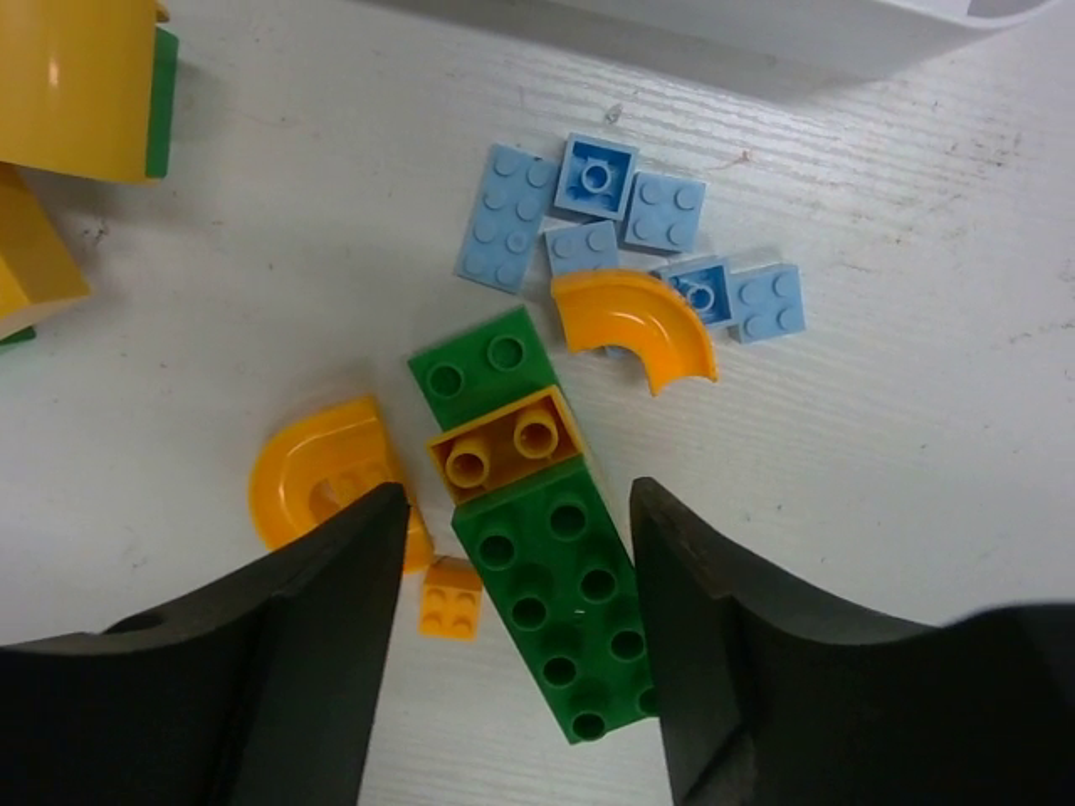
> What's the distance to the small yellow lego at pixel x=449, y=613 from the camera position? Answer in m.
Its depth is about 0.179 m.
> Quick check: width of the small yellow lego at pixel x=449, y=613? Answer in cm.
It measures about 1.6 cm.
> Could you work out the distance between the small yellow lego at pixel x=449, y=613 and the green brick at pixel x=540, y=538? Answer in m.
It comes to 0.055 m.
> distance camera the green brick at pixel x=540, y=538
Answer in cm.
14.0 cm from the camera.
